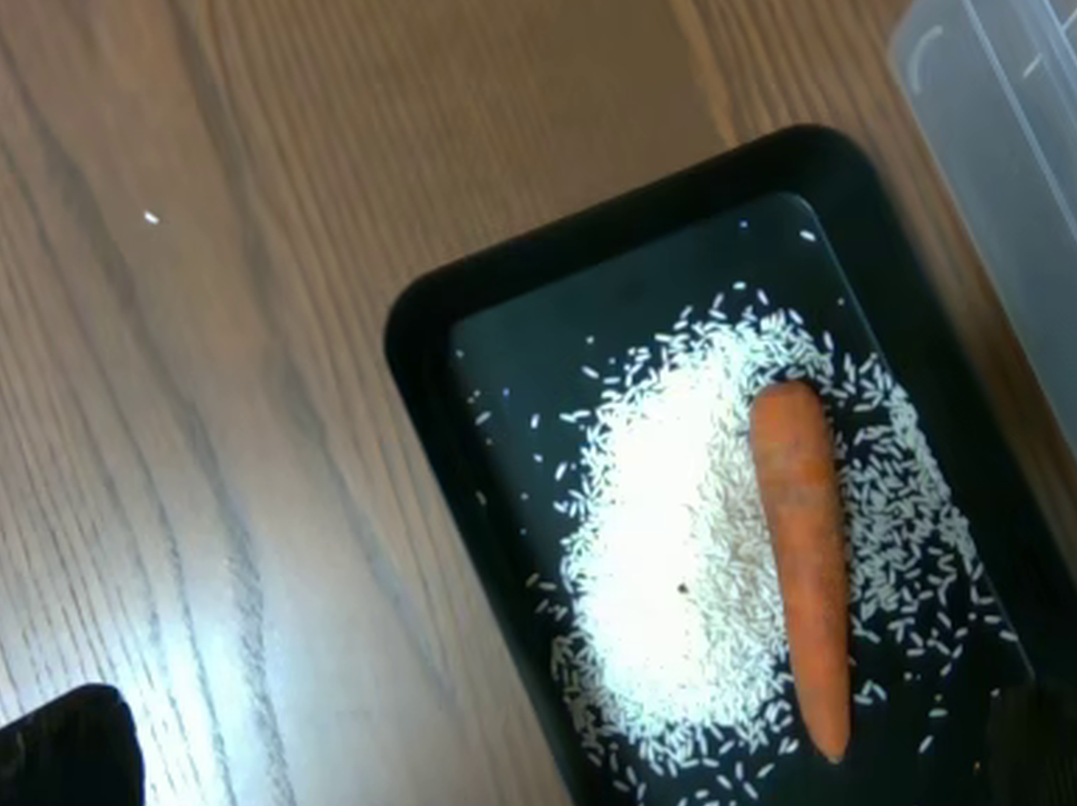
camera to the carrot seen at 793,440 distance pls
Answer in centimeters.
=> 32.6
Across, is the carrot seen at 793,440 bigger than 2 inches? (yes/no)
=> no
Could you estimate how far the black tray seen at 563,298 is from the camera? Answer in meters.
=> 0.354
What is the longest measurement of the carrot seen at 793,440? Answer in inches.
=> 5.4
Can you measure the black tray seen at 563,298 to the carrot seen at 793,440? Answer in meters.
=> 0.102
